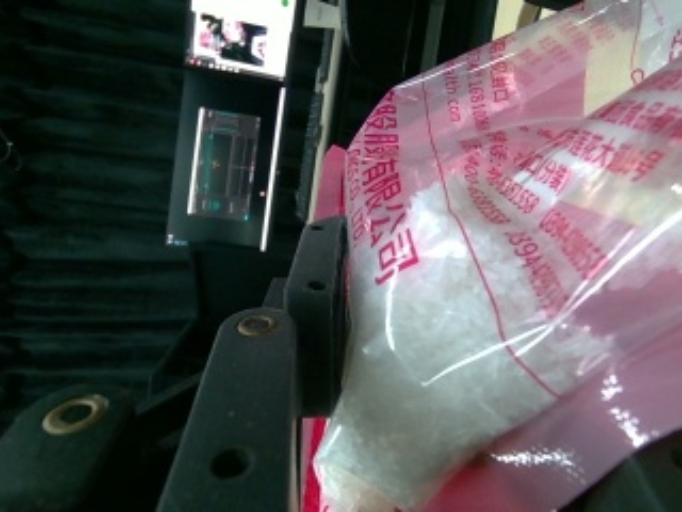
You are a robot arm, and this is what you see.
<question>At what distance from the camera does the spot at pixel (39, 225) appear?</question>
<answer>2.20 metres</answer>
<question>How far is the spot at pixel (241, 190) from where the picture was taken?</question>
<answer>1.83 metres</answer>
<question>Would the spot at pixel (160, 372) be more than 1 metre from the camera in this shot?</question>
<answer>Yes</answer>
